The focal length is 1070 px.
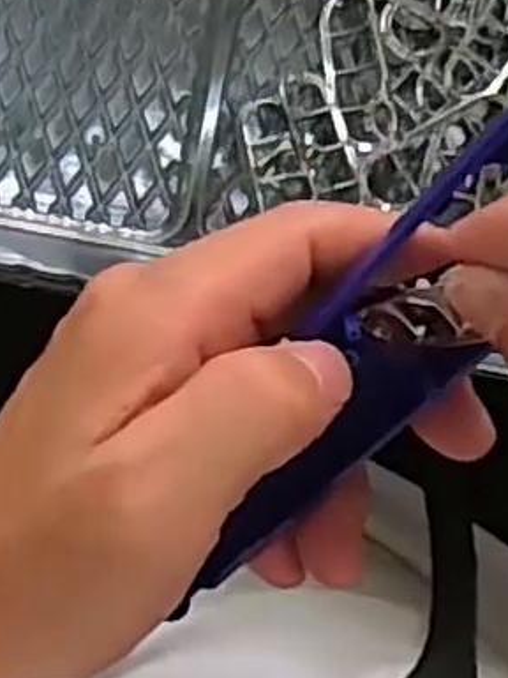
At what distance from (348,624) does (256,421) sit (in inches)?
7.01

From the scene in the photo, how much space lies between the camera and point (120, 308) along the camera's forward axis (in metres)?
0.231

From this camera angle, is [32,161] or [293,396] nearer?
[293,396]

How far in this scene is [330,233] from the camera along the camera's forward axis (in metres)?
0.247

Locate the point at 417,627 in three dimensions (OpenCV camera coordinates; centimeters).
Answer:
(5.4, 9.6, 39.0)

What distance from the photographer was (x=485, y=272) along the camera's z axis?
21.6 centimetres

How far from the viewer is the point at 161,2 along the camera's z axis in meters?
0.336

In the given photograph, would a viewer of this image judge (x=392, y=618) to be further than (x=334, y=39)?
Yes

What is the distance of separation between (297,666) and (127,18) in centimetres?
20.9

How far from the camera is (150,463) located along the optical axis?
0.209 m

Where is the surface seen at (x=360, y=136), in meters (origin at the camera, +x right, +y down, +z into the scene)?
(0.034, -0.065, 0.343)

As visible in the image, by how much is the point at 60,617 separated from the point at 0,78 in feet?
0.603

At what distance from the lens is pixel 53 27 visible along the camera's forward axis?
33.4 cm

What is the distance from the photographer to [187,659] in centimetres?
34.6

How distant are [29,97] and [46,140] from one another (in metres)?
0.015

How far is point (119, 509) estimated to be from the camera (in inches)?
8.15

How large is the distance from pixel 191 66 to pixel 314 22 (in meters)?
0.044

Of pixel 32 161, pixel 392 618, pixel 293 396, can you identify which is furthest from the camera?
pixel 392 618

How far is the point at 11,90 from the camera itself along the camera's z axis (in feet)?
1.091

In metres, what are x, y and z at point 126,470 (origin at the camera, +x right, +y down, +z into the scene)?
(-0.025, 0.025, 0.208)

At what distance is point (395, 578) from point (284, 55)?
7.93 inches

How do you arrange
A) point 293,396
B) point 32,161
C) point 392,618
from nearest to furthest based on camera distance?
point 293,396 < point 32,161 < point 392,618
